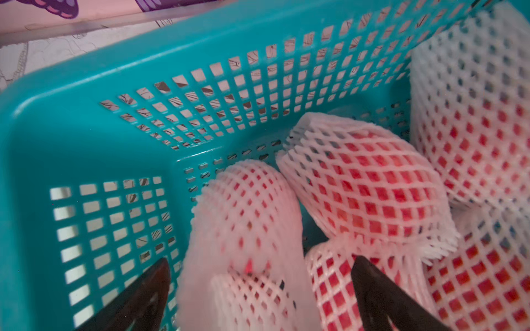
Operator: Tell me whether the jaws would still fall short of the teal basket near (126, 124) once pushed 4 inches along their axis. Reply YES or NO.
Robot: NO.
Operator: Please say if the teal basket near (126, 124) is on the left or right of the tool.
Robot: left
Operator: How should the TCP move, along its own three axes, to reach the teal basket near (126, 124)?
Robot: Left: 3.5 inches / up: 2.1 inches / forward: 2.2 inches.
